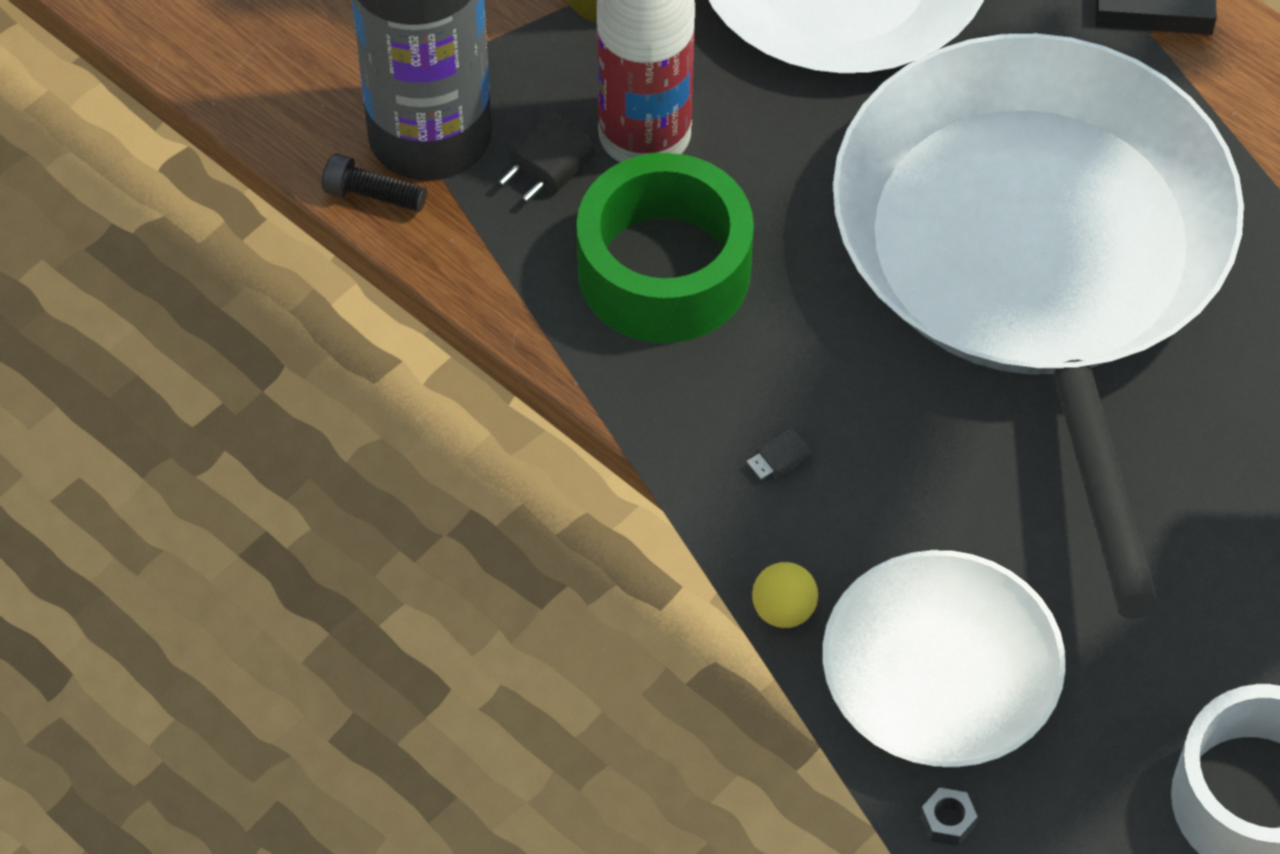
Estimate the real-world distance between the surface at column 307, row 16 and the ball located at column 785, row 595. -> around 0.52 m
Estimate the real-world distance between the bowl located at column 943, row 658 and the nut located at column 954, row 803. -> around 0.09 m
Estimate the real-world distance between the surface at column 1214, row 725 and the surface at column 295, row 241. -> around 1.35 m
